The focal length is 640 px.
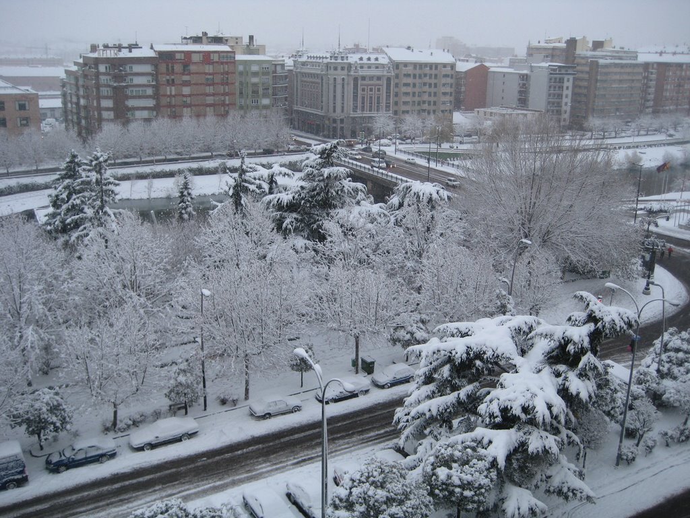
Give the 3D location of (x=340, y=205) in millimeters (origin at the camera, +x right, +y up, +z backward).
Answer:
(-257, 3147, -37594)

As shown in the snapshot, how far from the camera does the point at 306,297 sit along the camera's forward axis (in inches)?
1252

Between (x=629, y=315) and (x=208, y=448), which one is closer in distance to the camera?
(x=629, y=315)

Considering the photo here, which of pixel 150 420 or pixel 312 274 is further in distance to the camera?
pixel 312 274

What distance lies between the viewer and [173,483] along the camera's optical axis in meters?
22.9

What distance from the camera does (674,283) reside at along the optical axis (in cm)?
4459

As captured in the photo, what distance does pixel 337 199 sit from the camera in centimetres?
3747

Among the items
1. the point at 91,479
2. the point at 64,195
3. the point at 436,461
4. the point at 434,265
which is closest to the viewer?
the point at 436,461

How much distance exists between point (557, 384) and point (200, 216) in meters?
39.2

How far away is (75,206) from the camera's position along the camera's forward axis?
1636 inches

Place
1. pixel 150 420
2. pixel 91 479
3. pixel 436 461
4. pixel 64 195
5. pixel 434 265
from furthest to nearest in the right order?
pixel 64 195, pixel 434 265, pixel 150 420, pixel 91 479, pixel 436 461

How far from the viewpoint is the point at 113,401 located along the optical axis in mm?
26109

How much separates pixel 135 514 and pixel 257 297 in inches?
568

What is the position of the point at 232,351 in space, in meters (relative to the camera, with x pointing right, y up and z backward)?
(-5.09, -4.18, -28.86)

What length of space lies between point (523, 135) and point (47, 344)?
3311cm

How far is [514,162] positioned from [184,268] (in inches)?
905

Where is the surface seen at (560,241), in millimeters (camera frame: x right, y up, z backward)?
(14329, 1189, -42594)

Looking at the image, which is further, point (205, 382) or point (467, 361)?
point (205, 382)

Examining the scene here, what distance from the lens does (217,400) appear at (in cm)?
2909

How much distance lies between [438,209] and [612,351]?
12.6 meters

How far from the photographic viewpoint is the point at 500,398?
62.6ft

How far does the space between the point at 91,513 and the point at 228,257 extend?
683 inches

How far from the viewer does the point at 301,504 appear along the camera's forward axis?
20766 mm
